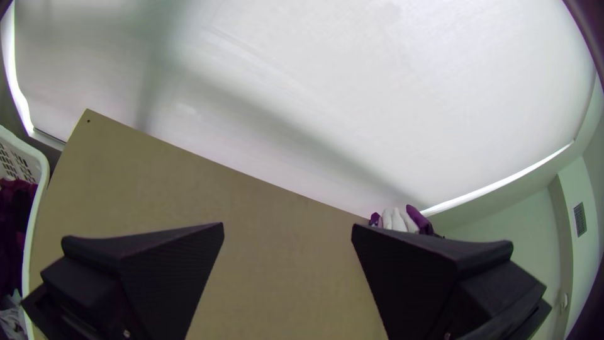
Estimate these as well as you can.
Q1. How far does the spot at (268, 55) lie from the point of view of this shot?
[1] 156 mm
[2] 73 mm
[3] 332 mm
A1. 3

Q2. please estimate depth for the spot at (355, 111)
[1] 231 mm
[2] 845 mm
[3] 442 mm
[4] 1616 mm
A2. 3

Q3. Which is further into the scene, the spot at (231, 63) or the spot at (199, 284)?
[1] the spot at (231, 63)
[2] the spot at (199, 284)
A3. 1

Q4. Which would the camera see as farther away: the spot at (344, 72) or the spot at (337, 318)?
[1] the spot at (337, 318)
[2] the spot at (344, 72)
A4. 1

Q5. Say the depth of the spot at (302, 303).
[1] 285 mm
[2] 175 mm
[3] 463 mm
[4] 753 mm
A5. 3

